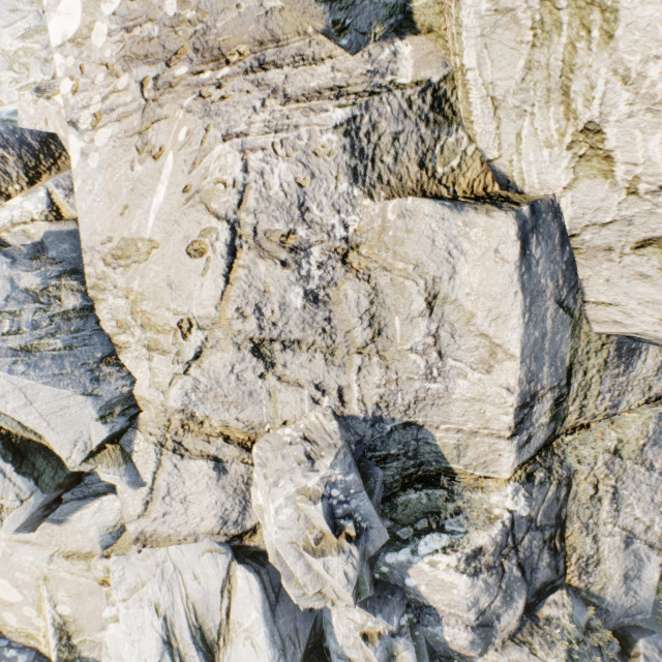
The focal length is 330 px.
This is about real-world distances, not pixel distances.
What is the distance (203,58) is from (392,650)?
12.7 meters

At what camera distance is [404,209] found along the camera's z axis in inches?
221

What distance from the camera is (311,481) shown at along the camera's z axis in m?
5.67

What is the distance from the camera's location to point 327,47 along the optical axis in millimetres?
5680

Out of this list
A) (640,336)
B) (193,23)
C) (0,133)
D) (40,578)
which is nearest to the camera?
(193,23)

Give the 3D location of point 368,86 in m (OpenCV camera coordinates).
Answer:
(0.63, -4.09, 5.53)

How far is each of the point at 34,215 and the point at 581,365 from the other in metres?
12.1

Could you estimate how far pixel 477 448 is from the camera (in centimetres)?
675

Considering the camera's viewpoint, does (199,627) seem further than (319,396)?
Yes

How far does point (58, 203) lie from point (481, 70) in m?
8.51

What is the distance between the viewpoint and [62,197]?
714cm

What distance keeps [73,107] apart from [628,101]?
30.5 ft

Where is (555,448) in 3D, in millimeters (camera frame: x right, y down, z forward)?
(5063, 2642, 7449)

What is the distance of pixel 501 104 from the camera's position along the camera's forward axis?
5102 mm

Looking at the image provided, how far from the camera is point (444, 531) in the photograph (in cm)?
732

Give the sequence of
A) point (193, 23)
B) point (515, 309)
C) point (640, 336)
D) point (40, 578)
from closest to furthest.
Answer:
point (515, 309), point (193, 23), point (640, 336), point (40, 578)

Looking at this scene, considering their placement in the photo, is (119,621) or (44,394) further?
(119,621)

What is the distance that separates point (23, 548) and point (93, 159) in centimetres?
924

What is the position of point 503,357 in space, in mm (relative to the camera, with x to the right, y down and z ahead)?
(3091, 473, 5941)

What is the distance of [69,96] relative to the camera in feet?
21.8

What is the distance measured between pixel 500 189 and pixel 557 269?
174cm

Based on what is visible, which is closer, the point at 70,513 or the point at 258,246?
the point at 258,246

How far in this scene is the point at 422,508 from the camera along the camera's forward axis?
24.6ft
